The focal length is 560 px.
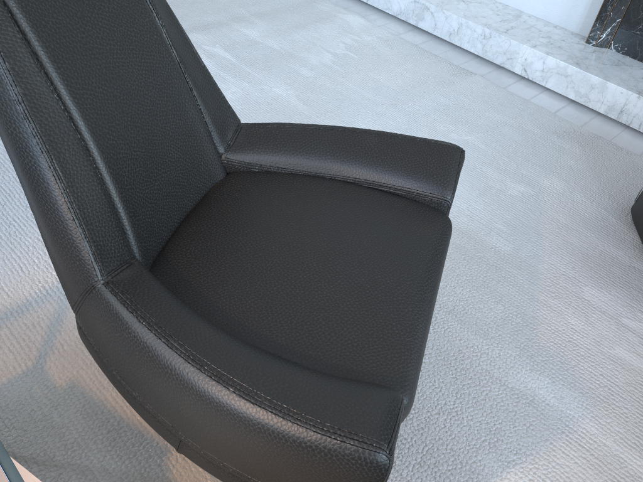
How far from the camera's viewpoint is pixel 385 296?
40.1 inches

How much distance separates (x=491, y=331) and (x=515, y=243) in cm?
39

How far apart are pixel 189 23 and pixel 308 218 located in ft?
6.05

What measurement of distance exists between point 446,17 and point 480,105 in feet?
2.13

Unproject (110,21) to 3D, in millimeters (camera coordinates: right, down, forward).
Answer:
(-359, -335, 946)

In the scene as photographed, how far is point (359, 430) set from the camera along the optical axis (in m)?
0.73

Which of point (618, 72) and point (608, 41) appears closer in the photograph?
point (618, 72)

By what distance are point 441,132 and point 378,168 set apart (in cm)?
100

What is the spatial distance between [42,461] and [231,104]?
55.4 inches

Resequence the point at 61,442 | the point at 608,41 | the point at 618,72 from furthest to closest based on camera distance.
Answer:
1. the point at 608,41
2. the point at 618,72
3. the point at 61,442

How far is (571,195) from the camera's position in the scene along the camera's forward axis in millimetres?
1945

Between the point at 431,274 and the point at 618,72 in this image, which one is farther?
the point at 618,72

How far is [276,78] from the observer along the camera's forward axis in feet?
7.66

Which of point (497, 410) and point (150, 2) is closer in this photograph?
point (150, 2)

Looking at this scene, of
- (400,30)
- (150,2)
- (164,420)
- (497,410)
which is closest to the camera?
(164,420)

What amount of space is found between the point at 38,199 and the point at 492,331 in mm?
1107

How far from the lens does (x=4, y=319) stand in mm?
1311

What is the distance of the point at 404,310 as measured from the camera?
1.00 metres

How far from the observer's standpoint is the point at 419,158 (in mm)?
1262

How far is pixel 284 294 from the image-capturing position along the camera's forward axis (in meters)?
1.00

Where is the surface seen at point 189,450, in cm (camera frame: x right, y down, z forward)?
(-21, 37, 88)

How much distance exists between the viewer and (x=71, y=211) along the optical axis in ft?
2.80

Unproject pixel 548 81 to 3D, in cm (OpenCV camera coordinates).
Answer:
(103, -62, 252)
